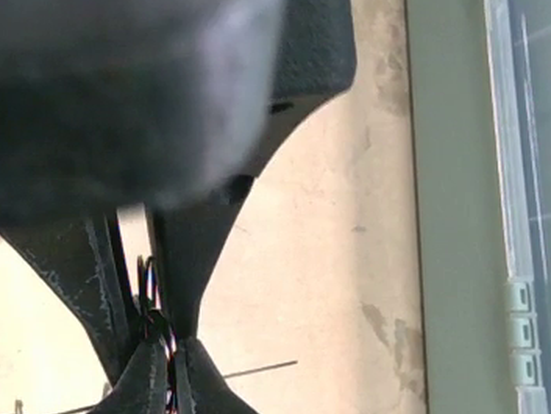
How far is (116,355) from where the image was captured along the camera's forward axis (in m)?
0.14

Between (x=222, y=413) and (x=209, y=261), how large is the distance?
0.132 ft

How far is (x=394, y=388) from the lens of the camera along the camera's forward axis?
1.589 ft

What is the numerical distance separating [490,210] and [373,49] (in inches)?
6.62

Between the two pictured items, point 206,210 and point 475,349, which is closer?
point 206,210

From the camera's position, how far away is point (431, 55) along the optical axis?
1.689ft

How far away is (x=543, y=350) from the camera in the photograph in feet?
1.31

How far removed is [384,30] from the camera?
0.55m

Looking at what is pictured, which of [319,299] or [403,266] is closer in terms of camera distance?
[319,299]

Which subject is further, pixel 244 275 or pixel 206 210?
pixel 244 275

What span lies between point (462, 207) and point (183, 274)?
36.4 cm

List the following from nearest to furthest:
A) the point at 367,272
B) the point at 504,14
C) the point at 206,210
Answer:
the point at 206,210
the point at 504,14
the point at 367,272

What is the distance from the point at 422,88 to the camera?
1.721 feet

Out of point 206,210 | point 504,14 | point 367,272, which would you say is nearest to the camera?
point 206,210

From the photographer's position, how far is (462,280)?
18.11 inches

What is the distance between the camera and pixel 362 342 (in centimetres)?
47.9

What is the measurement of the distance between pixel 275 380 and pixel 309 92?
15.20 inches

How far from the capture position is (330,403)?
0.46 meters

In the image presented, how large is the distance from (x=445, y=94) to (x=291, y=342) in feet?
0.67

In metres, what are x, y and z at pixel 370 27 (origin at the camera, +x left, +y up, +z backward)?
(-0.071, 0.139, -0.539)

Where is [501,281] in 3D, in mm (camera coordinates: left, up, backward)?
(-131, -44, -420)

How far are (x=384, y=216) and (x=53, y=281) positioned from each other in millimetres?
406

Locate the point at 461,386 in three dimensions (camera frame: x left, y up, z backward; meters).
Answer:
(-0.117, -0.115, -0.455)
